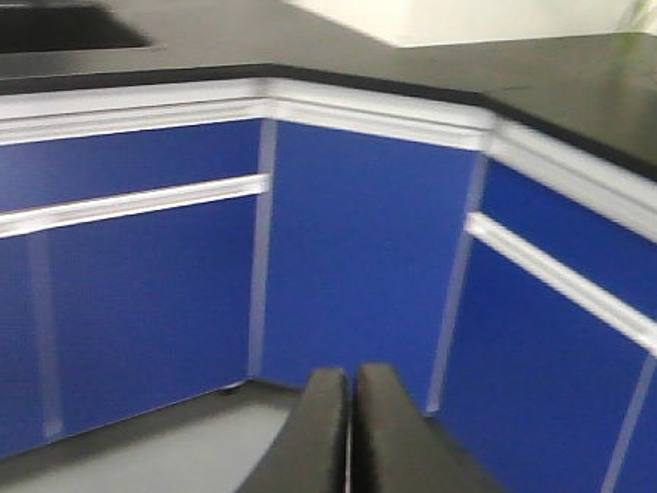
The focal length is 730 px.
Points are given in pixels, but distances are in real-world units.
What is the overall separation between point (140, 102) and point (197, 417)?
28.20 inches

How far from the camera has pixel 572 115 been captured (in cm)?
108.6

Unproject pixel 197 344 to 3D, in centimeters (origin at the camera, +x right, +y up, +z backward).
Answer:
(-25.3, -19.0, -143.6)

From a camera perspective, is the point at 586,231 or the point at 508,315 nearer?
the point at 586,231

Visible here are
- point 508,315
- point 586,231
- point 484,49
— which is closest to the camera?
point 586,231

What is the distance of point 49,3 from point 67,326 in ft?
2.206

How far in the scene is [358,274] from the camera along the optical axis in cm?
138.1

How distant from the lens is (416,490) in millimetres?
80

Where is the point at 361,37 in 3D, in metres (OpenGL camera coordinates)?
(0.065, 0.414, -1.450)

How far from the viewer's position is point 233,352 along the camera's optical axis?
4.894ft

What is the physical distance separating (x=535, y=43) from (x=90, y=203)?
934mm

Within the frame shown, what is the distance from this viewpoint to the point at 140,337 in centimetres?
136.1

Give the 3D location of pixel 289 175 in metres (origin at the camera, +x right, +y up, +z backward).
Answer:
(-0.070, 0.130, -1.327)

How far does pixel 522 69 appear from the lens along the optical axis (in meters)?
1.314

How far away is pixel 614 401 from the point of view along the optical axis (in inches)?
41.95

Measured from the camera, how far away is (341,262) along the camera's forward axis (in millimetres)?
1379

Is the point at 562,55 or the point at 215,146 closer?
the point at 215,146

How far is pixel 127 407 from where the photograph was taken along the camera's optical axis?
142.0 centimetres

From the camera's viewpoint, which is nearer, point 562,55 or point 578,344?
point 578,344

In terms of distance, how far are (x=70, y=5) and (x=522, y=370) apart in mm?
1121

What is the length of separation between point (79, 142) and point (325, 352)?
62.9cm

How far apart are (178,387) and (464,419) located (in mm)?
558

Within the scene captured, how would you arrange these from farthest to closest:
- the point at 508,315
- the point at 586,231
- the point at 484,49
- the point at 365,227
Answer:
the point at 484,49
the point at 365,227
the point at 508,315
the point at 586,231
